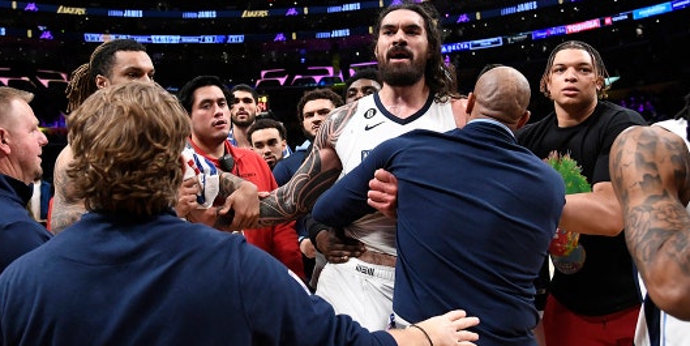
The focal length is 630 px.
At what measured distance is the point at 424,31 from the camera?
3320 millimetres

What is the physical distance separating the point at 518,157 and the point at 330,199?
0.80 metres

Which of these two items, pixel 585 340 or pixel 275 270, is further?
pixel 585 340

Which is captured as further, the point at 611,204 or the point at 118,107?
the point at 611,204

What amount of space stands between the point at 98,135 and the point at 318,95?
424cm

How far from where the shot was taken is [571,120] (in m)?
3.32

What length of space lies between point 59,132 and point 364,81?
21657mm

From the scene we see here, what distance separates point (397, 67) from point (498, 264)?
4.35 ft

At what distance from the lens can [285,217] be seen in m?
3.18

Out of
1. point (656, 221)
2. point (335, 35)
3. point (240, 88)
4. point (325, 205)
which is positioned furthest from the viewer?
point (335, 35)

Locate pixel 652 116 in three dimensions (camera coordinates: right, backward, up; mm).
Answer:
(9904, -19994, 1805)

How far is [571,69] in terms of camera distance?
10.7ft

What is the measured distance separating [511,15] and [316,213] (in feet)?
82.1

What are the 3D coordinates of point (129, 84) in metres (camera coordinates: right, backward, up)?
(-0.52, -1.53, 0.21)

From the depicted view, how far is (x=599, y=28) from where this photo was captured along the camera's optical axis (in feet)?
75.9

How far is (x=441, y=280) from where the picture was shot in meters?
2.17

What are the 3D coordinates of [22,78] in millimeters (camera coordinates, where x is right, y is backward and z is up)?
(-11730, -23129, 3423)

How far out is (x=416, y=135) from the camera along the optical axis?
7.84 feet

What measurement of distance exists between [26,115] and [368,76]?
315cm

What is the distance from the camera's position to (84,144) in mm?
1445

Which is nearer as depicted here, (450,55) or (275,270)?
(275,270)

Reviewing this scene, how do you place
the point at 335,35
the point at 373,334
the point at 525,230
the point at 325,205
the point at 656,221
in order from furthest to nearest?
the point at 335,35 > the point at 325,205 > the point at 525,230 > the point at 373,334 > the point at 656,221

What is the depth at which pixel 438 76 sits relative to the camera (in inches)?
128
